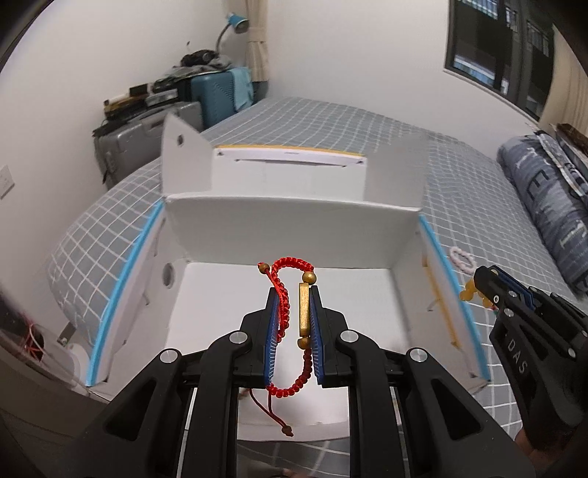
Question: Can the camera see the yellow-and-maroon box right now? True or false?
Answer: false

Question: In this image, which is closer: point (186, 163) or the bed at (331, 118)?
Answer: point (186, 163)

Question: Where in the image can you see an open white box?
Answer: (279, 235)

